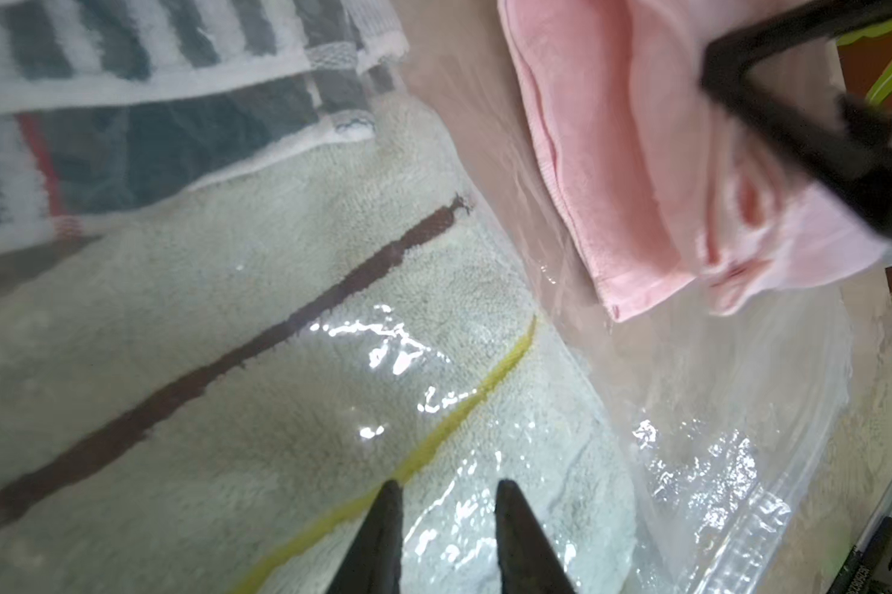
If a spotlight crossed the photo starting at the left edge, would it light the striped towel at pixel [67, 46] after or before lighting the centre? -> before
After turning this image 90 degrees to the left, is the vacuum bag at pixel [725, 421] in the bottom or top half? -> top
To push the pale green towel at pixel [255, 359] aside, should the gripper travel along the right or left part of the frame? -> left
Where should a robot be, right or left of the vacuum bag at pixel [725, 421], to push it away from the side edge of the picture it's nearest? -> right
